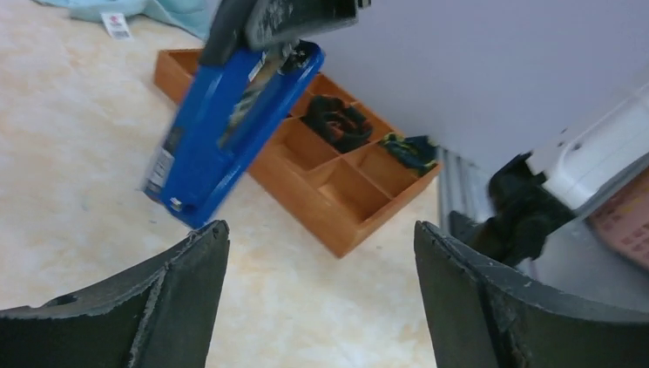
* **est. distance the surface at (422, 352) to the blue stapler at (224, 139):** 0.279 meters.
* **the surface at (502, 83) z distance from camera:** 0.673 meters.
* **the surface at (136, 125)–the surface at (19, 1) distance:** 0.292 meters.
* **the blue stapler at (224, 139) distance from viewpoint:** 0.224 meters.
* **the surface at (435, 59) camera distance:** 0.675 meters.
* **the surface at (320, 305) camera range:** 0.353 meters.
* **closer: the surface at (136, 125) or the surface at (19, 1):** The surface at (136, 125).
* **nearest to cam (the surface at (409, 90)|the surface at (422, 352)):** The surface at (422, 352).
